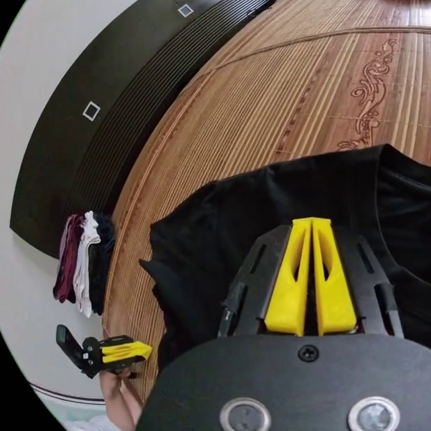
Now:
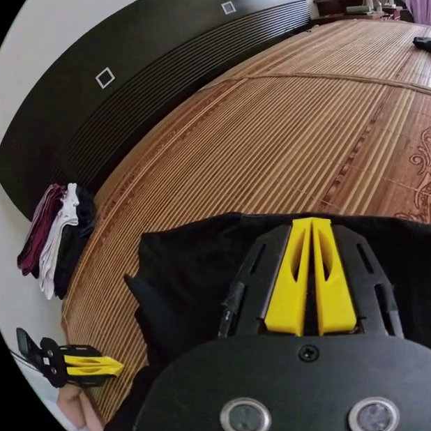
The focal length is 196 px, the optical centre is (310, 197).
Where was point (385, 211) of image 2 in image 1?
[328, 144]
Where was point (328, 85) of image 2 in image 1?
[282, 52]
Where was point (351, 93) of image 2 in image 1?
[300, 53]
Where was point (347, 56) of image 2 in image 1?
[301, 20]
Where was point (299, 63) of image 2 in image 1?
[259, 40]
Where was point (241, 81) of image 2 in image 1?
[211, 73]
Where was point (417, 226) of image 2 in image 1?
[353, 148]
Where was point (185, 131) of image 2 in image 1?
[172, 132]
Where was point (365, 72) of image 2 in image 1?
[315, 30]
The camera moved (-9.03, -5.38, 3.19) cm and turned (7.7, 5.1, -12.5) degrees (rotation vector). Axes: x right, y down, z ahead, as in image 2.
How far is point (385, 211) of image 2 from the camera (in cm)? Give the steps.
In image 1: (328, 144)
Lens distortion: small
With the camera's turn undone = (328, 144) rotated by (-7.7, -5.1, 12.5) degrees = (318, 175)
Parallax in x = 318 − 385 = -67 px
Pixels from centre = 318 − 310 = 8 px
Depth = (focal length × move right − pixels from centre × move ahead) ÷ parallax = (196 × (-9.03) − 8 × 3.19) ÷ (-67) = (-1769.88 − 25.52) ÷ (-67) = -1795.4 ÷ (-67) = 26.8 cm
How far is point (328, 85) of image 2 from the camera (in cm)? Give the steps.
In image 1: (282, 52)
Lens distortion: too large to triangulate
Depth ≈ 48.0 cm
